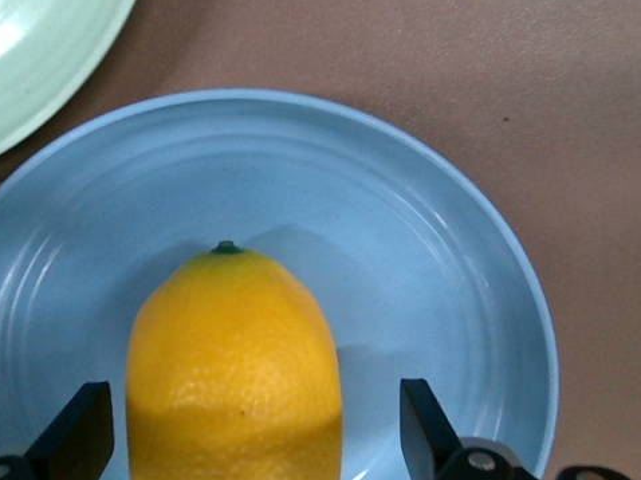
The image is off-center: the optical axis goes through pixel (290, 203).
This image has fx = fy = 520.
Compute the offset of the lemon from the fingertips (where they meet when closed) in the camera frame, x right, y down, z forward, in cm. -0.3, -1.6, -4.3
